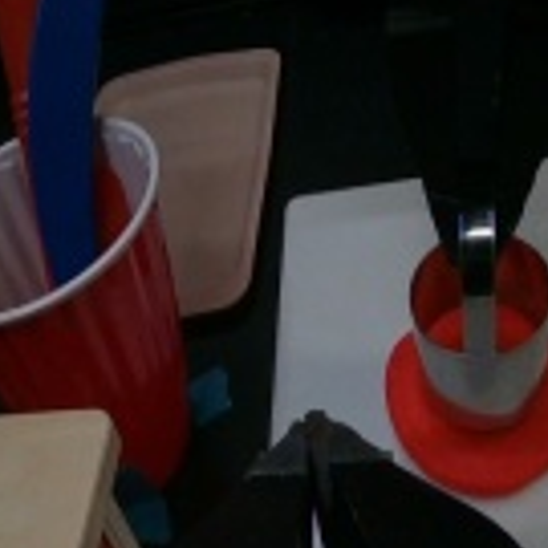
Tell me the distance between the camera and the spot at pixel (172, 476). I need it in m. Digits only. 0.299
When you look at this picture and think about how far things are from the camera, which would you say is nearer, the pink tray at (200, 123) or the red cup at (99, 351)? red cup
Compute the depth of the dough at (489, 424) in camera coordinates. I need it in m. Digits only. 0.252
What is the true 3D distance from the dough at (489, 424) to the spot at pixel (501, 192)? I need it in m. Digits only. 0.075
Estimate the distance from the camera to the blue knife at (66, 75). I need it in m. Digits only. 0.269
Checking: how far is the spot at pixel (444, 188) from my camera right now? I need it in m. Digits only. 0.224
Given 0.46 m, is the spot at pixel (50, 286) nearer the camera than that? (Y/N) Y
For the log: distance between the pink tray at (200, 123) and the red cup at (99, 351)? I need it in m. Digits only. 0.275
